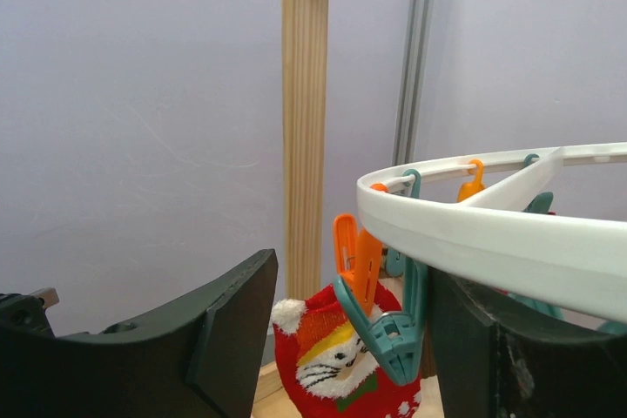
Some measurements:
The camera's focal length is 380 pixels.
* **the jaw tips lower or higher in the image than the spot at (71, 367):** higher
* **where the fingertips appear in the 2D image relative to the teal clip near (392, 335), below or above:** above
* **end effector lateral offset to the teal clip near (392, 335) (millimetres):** 17 right
